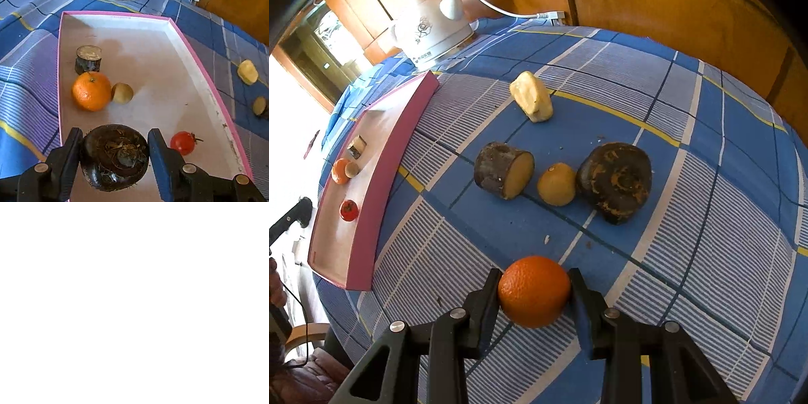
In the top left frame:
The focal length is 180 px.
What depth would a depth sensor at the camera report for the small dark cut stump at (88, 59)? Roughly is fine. 21 centimetres or so.
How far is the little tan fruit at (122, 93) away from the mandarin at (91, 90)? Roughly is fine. Somewhere around 4 centimetres.
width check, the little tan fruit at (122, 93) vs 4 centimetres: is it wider no
